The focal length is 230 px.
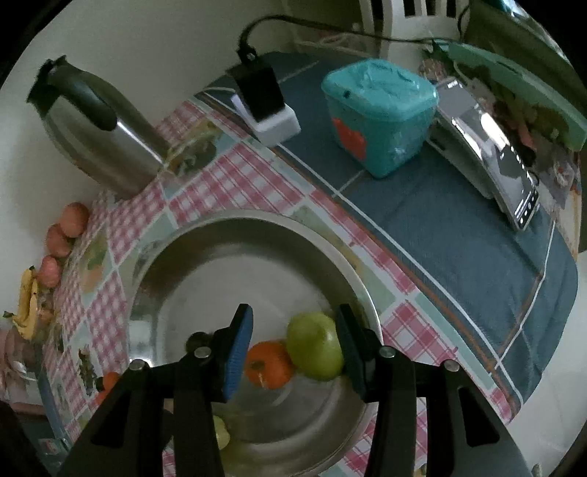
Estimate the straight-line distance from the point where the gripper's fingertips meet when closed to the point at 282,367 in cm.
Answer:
4.1

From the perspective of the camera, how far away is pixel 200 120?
29.7cm

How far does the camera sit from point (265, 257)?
0.188 meters

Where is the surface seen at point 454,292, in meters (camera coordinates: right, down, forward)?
(0.131, 0.033, 0.145)

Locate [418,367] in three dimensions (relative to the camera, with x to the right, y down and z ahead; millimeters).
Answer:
(47, 43, 67)

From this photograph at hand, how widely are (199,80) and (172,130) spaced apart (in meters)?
0.136

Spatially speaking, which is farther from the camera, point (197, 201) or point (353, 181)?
point (197, 201)

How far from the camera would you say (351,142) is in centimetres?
18.1

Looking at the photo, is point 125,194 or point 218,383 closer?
point 218,383

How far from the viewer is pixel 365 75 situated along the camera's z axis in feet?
0.422

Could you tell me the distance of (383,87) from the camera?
12.3 cm

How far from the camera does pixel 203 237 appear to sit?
0.623 ft

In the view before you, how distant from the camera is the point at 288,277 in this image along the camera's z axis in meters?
0.180

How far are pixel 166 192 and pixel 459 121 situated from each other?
344 mm

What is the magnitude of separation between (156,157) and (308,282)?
0.965 ft

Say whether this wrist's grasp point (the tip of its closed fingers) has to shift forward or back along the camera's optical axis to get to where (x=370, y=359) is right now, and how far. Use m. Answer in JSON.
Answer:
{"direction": "back", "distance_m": 0.059}

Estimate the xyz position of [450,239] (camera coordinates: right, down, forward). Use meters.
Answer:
(0.136, -0.011, 0.160)

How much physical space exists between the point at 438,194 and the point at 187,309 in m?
0.263

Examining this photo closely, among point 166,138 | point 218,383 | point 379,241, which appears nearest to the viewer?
point 218,383

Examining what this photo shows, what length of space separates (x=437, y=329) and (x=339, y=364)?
8.2 centimetres

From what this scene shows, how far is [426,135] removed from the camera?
0.164m

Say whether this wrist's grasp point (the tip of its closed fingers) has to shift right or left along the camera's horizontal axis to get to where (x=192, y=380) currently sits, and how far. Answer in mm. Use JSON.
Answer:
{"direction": "left", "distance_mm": 34}

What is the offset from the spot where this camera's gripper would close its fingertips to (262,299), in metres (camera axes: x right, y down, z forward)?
(-0.026, 0.002, 0.054)

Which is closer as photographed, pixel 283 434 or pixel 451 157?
pixel 283 434

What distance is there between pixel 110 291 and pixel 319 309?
0.286 m

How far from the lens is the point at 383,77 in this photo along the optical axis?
0.411ft

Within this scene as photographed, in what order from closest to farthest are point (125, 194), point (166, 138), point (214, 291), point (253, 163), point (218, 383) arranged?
point (218, 383), point (214, 291), point (253, 163), point (125, 194), point (166, 138)
